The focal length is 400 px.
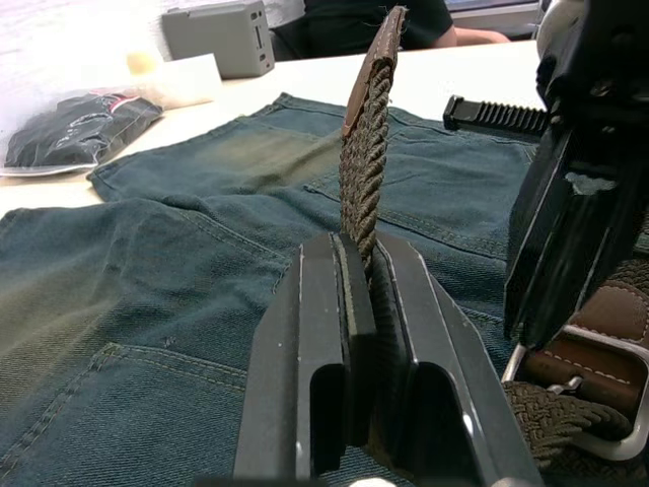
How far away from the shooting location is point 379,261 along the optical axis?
0.075 m

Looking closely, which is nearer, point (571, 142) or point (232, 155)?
point (571, 142)

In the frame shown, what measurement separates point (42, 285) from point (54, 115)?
340 mm

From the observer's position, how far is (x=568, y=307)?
107mm

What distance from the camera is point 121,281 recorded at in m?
0.248

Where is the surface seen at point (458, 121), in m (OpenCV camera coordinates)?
(0.059, -0.053, 0.175)

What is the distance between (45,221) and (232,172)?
16.4 cm

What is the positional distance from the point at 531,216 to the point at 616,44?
0.168 feet

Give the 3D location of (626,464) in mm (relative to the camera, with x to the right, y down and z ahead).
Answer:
(85, 62, 112)

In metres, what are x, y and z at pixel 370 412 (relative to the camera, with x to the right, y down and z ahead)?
(0.008, 0.029, 0.067)

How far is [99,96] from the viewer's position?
20.71 inches

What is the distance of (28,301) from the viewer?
0.848 ft

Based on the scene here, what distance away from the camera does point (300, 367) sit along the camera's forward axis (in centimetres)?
5.6

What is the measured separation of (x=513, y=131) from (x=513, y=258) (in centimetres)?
7.6

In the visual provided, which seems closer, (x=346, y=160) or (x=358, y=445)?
(x=358, y=445)

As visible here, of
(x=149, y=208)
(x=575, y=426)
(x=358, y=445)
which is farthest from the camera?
(x=149, y=208)

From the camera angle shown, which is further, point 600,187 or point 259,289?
point 259,289

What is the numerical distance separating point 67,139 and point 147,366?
1.266 ft

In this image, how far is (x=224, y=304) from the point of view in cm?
21.5

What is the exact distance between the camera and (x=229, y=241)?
262mm

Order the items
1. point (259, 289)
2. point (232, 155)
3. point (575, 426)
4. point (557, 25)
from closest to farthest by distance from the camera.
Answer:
1. point (575, 426)
2. point (557, 25)
3. point (259, 289)
4. point (232, 155)

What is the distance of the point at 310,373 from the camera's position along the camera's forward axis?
0.056m

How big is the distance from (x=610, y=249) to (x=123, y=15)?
833 millimetres
